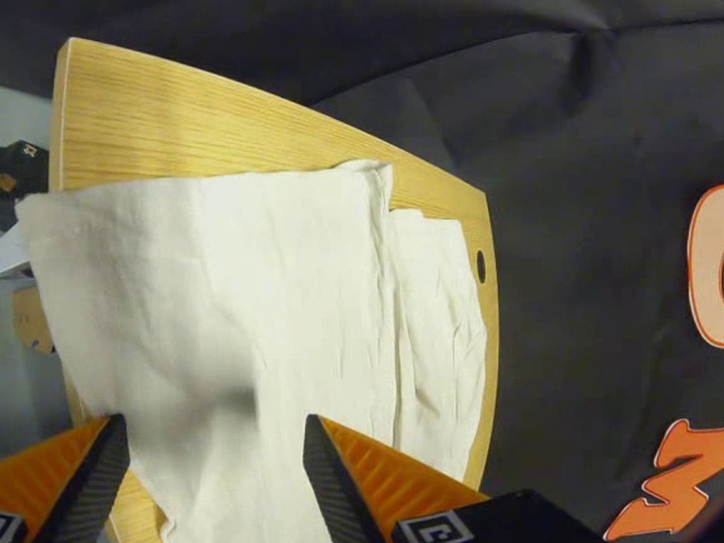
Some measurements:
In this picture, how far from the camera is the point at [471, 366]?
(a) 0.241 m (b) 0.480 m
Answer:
(b) 0.480 m
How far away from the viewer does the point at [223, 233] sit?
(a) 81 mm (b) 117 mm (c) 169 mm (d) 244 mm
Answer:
(c) 169 mm
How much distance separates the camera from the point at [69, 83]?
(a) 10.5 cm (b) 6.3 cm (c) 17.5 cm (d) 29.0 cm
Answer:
(a) 10.5 cm
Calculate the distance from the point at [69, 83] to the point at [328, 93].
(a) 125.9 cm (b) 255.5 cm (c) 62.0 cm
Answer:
(c) 62.0 cm
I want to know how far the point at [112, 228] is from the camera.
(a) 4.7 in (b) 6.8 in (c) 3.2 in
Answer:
(a) 4.7 in
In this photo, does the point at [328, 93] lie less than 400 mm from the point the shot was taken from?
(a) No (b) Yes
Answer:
(a) No
